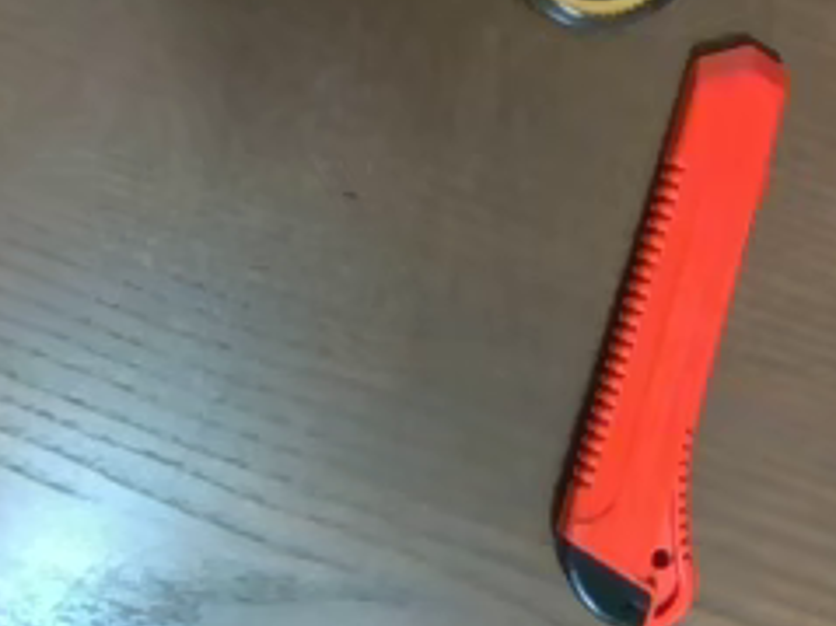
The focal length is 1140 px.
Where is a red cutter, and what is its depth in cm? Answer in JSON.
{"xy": [620, 515], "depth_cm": 28.3}
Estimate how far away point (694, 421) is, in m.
0.283
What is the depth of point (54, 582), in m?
0.292
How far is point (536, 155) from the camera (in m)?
0.283
